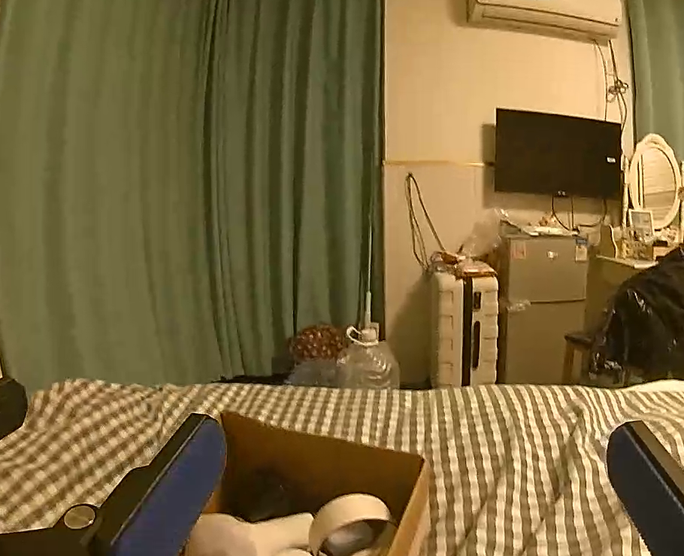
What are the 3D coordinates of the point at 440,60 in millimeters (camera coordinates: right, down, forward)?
(491, -1163, 2241)

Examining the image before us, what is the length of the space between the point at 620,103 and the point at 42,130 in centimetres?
270.5

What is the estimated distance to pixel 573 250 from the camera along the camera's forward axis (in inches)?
76.32

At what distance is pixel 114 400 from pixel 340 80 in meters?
2.18

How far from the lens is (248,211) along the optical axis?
244.7 centimetres

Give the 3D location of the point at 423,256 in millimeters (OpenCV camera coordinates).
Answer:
(420, -109, 2372)

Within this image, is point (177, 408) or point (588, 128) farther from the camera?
point (588, 128)

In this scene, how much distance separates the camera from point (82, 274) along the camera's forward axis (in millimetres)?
1251

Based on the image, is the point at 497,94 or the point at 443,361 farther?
the point at 497,94

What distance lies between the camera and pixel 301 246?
8.169ft

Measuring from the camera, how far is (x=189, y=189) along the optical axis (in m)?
2.22

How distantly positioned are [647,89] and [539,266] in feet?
4.46

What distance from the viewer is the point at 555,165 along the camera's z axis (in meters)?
2.20

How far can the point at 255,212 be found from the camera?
2434mm

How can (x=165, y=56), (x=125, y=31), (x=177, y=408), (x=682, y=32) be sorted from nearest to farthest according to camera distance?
1. (x=177, y=408)
2. (x=125, y=31)
3. (x=165, y=56)
4. (x=682, y=32)

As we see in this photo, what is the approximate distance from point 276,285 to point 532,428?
6.891ft

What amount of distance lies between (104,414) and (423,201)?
2056 millimetres

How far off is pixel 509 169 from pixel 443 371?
1.08 meters

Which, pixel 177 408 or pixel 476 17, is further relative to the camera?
pixel 476 17

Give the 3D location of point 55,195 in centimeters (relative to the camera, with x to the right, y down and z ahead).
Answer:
(-80.9, -22.4, 110.0)

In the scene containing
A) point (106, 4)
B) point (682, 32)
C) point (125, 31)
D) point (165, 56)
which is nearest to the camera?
point (106, 4)

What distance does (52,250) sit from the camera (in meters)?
1.10

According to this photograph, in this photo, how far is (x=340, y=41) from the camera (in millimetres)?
2300
